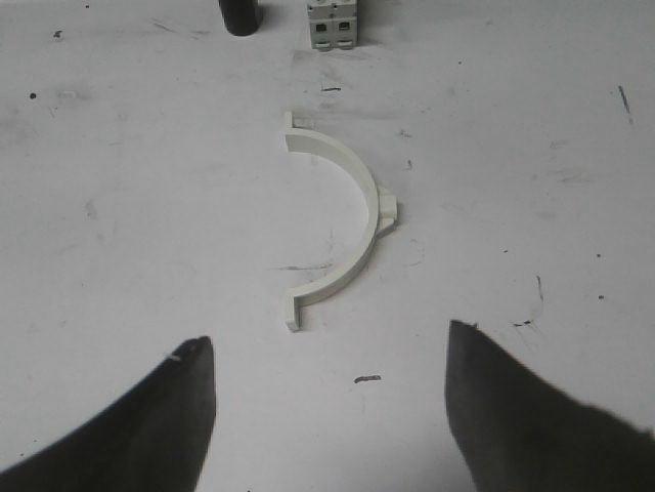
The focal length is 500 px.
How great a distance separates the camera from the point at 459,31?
1.311 ft

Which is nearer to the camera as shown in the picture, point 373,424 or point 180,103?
point 373,424

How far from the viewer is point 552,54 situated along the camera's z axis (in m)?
0.384

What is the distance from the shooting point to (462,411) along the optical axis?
0.107m

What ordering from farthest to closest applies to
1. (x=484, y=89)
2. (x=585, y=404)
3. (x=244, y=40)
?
(x=244, y=40) → (x=484, y=89) → (x=585, y=404)

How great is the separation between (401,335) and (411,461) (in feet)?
0.223

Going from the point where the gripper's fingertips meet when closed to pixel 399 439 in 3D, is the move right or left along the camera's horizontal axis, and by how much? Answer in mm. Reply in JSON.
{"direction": "right", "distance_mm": 38}

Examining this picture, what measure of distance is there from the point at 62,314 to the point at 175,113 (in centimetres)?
16.3

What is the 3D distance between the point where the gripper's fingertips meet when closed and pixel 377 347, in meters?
0.188

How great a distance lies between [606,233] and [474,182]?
0.086 m

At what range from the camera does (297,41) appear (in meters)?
0.406

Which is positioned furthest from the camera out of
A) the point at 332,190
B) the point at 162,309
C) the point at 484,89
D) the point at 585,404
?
the point at 484,89

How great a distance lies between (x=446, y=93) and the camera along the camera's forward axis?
37.5cm

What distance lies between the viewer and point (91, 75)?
0.404 meters

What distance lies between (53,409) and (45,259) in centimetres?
9.8

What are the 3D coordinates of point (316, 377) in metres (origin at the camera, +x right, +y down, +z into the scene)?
(-0.004, 0.084, 0.294)

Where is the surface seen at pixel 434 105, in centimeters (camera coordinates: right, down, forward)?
(8.1, -9.5, 37.1)

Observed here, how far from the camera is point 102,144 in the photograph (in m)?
0.375

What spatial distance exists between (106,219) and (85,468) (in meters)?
0.307

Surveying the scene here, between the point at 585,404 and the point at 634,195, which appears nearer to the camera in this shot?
the point at 585,404

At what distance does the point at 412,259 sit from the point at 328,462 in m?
0.129

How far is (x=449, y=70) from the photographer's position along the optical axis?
15.12 inches

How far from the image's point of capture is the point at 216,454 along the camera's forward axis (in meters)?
0.280

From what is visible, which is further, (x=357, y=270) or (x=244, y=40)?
(x=244, y=40)

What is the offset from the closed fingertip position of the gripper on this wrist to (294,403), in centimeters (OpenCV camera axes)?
(-2.0, 6.5, 17.3)

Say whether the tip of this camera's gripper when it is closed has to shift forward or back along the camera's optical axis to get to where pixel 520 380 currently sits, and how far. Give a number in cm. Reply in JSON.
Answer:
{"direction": "back", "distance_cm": 2.8}

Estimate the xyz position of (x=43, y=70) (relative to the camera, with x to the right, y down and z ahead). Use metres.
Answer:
(-0.226, -0.132, 0.409)
